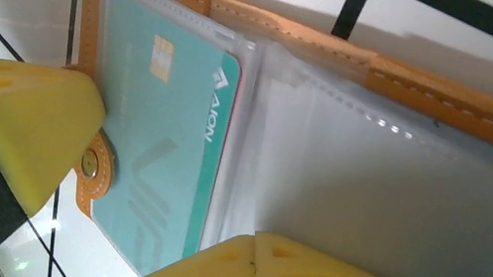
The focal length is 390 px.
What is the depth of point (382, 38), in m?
0.072
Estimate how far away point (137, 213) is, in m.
0.125
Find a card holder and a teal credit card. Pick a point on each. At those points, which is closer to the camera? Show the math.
Card holder: pixel (404, 173), depth ≈ 6.5 cm
Teal credit card: pixel (169, 83), depth ≈ 10.3 cm
Comparison: 6.5 < 10.3
Closer: card holder
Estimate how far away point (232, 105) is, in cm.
8.9
